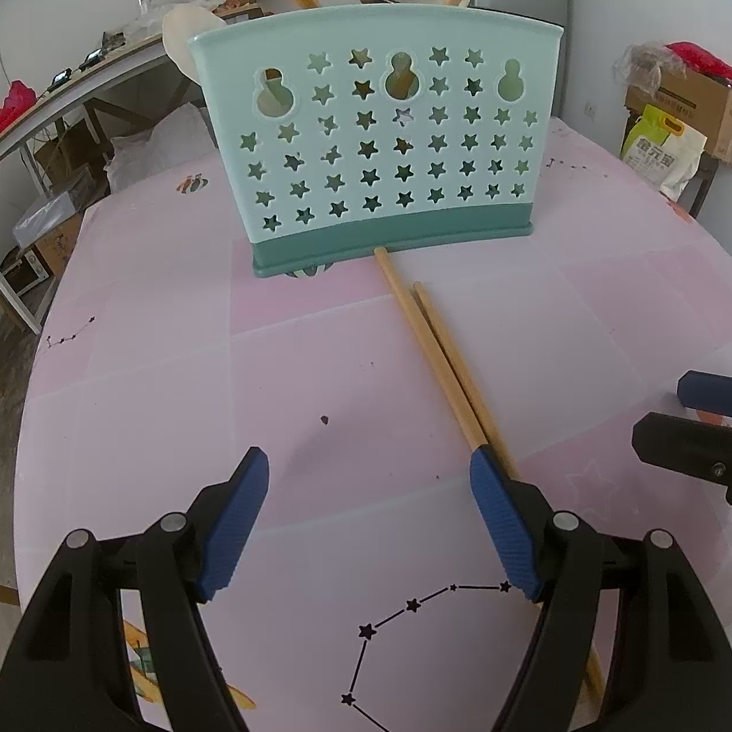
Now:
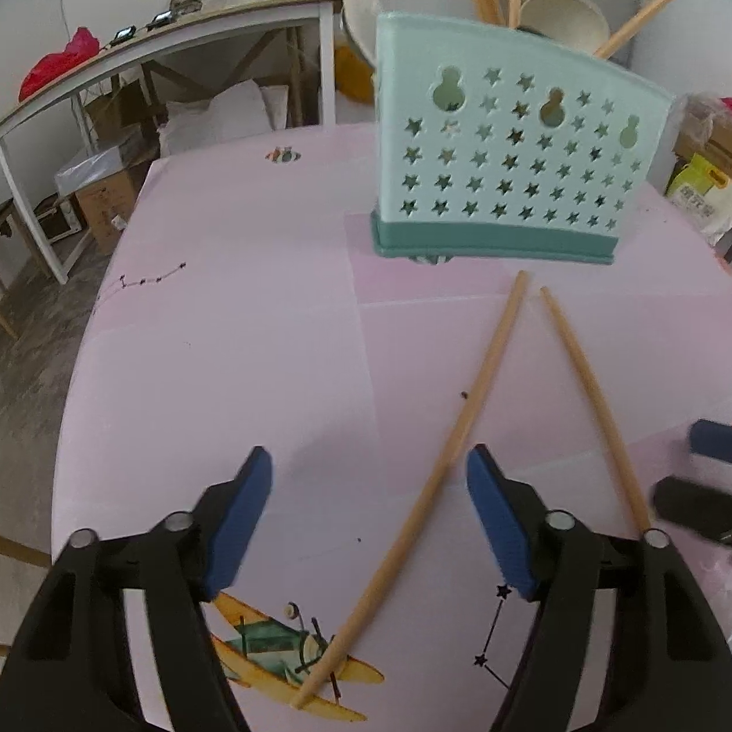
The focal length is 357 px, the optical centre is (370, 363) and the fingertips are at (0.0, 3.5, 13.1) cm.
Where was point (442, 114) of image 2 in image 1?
[274, 120]
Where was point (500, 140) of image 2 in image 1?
[347, 128]
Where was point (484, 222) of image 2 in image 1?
[358, 220]
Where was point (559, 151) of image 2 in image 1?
[425, 122]
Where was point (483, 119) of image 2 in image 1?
[321, 112]
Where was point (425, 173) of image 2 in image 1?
[275, 185]
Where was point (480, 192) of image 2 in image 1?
[343, 189]
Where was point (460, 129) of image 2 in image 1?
[299, 130]
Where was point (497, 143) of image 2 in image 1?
[345, 132]
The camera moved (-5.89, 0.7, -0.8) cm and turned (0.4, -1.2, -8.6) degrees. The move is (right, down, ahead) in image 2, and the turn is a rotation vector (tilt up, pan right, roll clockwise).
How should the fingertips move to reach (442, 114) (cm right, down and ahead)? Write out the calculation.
In image 1: (274, 120)
Lens distortion: too large to triangulate
Depth: about 14.1 cm
Right of the camera: about 3.5 cm
Down from the camera: about -12.2 cm
From the fingertips = (right, down, depth) - fingertips = (3.5, -12.2, 14.1) - (0.0, 3.5, 13.1) = (3.5, -15.7, 1.0) cm
Would the fingertips close on that exact spot? no
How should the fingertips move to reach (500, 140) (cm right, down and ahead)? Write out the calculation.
In image 1: (347, 128)
Lens distortion: too large to triangulate
Depth: about 15.1 cm
Right of the camera: about 6.8 cm
Down from the camera: about -11.6 cm
From the fingertips = (right, down, depth) - fingertips = (6.8, -11.6, 15.1) - (0.0, 3.5, 13.1) = (6.8, -15.1, 2.0) cm
Would the fingertips close on that exact spot? no
